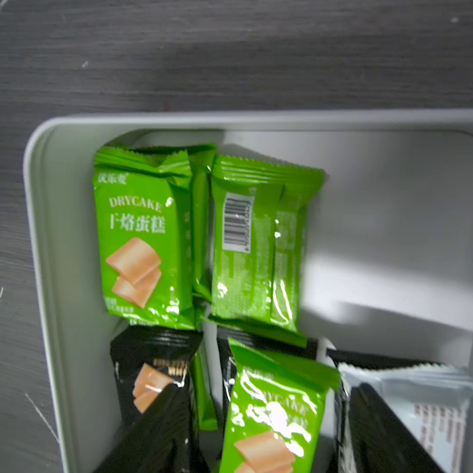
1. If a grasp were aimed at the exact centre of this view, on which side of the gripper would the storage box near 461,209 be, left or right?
right
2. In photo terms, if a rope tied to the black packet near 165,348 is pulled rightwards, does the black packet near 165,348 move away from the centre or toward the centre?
toward the centre
